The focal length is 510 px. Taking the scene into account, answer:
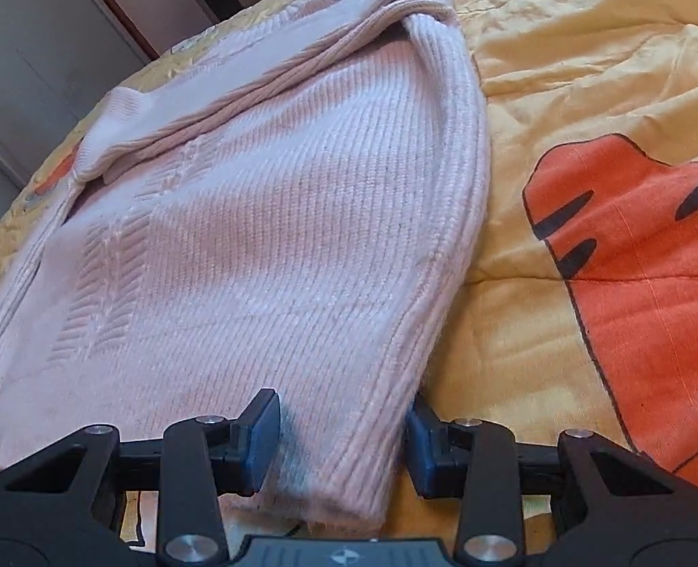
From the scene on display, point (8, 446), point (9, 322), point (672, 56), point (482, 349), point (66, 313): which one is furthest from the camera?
point (9, 322)

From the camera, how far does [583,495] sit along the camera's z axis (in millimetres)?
69

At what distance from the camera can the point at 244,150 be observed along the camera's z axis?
33.8 centimetres

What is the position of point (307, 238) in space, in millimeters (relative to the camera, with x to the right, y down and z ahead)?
(-18, -20, 220)

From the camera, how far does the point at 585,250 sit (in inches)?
6.15

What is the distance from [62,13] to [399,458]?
67.42 inches

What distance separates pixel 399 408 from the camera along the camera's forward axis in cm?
12.9

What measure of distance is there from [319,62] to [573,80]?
196mm

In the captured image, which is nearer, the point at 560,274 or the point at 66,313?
the point at 560,274

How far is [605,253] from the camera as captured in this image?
15.1cm

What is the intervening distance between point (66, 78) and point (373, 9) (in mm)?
1320

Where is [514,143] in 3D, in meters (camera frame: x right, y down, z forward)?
(0.073, -0.062, 0.211)

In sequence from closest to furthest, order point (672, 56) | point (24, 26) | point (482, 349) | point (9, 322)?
point (482, 349)
point (672, 56)
point (9, 322)
point (24, 26)

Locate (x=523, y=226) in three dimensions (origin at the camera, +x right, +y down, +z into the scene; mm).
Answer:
(65, -21, 181)

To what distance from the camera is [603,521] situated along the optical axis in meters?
0.059

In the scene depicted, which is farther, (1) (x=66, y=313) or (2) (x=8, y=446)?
(1) (x=66, y=313)

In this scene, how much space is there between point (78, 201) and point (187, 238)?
11.38 inches

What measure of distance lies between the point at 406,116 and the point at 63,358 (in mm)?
243

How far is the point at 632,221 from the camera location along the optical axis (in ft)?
0.490

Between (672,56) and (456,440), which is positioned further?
(672,56)

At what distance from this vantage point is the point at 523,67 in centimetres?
25.3

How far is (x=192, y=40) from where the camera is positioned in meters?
0.807

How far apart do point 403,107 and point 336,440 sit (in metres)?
0.195
